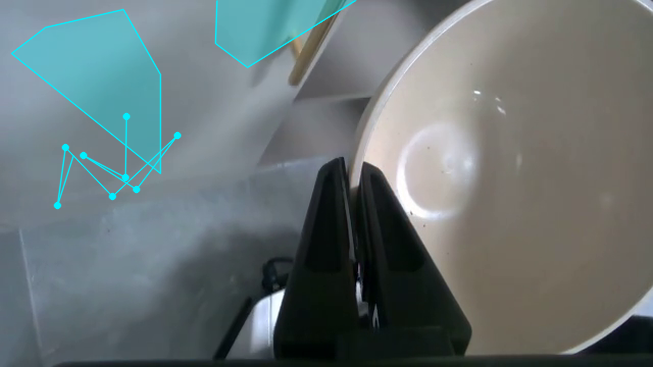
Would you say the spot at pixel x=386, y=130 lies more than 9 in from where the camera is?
No.

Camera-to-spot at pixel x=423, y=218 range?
6.5 in.

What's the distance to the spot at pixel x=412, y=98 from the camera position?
5.5 in.

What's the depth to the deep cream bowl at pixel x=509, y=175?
6.6 in.

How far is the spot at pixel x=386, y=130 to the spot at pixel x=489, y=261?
3.4 in.

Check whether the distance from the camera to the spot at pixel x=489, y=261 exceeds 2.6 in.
Yes.

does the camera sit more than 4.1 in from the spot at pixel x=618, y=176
Yes.

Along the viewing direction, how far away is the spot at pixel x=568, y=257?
6.1 in.

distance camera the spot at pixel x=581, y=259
6.0 in.

